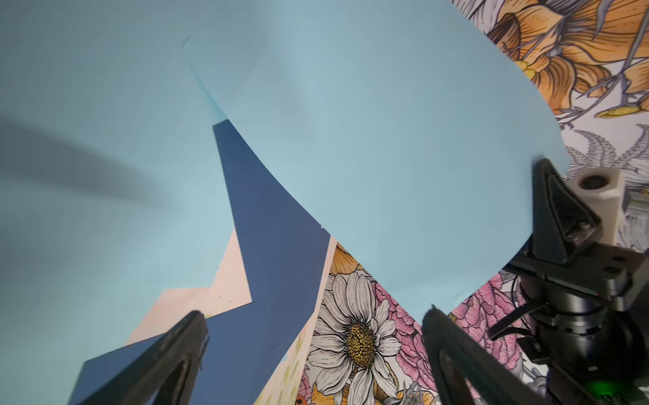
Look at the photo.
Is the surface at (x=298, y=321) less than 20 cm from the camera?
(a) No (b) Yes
(a)
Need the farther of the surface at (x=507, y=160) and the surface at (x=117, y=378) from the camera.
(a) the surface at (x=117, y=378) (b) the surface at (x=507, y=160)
(b)
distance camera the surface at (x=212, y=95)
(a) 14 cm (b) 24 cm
(a)
